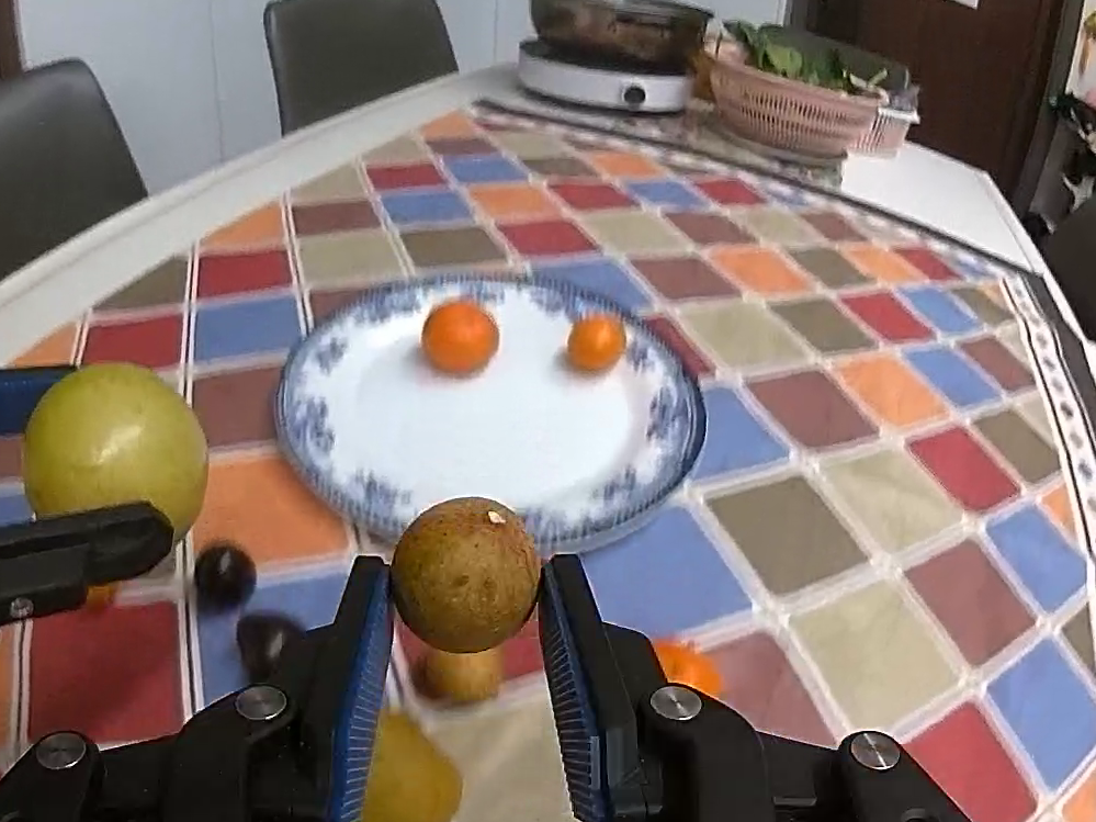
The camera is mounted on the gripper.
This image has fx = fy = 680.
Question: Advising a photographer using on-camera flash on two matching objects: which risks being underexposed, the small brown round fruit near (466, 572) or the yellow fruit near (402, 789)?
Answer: the yellow fruit

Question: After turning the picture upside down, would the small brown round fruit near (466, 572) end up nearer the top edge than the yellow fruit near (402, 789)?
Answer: no

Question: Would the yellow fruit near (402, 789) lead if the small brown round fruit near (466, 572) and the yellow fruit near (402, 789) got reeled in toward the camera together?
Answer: no

